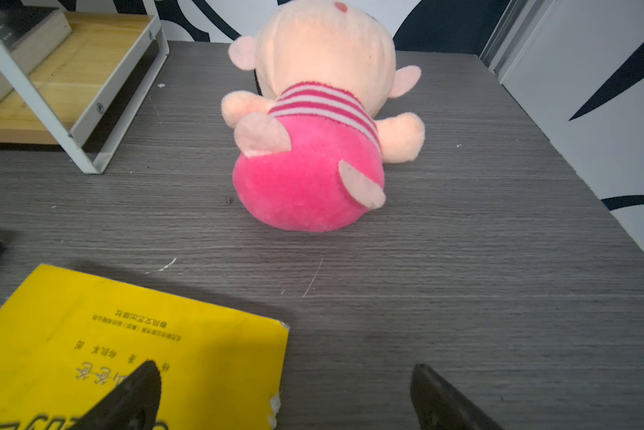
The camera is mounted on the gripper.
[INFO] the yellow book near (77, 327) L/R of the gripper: Left.
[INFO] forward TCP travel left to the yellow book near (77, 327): 3.4 centimetres.
